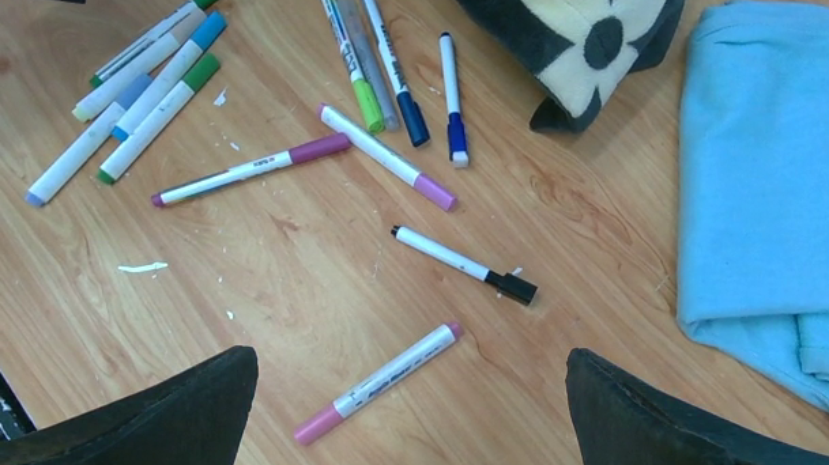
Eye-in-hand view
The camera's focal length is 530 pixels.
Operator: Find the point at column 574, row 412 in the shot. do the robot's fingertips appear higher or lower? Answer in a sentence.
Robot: The robot's fingertips are higher in the shot.
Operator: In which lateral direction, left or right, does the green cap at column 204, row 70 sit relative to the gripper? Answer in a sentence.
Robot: That's left.
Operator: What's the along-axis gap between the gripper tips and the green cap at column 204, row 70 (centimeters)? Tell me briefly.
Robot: About 29.9 centimeters along the axis.
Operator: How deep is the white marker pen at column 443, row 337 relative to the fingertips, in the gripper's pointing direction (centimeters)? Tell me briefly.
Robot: Something like 11.6 centimeters.
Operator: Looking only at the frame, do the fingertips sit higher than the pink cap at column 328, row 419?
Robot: Yes.
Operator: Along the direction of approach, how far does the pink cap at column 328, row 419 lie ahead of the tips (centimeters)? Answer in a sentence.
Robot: That'd be 7.0 centimeters.
